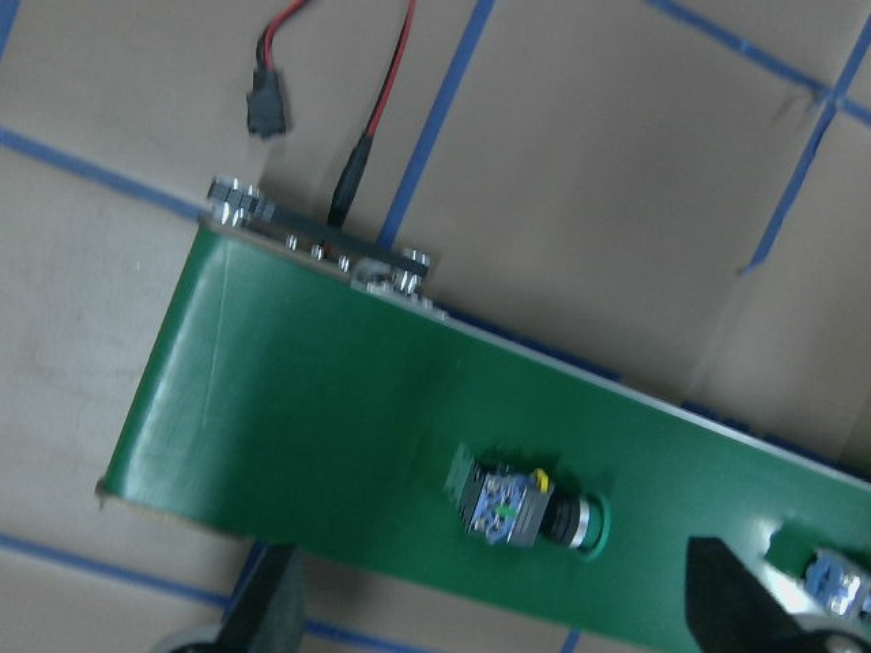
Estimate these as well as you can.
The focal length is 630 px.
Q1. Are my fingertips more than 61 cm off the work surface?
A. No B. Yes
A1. A

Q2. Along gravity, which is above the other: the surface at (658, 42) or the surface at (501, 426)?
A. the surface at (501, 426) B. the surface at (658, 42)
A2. A

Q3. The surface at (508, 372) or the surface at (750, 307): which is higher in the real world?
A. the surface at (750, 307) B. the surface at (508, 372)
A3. B

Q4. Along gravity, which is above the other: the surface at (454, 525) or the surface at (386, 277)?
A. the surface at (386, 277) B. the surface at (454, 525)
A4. B

